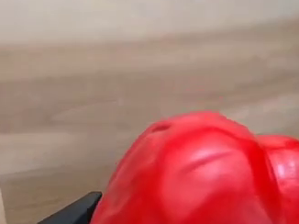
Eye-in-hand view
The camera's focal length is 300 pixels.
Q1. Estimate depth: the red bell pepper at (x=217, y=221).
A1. 6.3 cm.

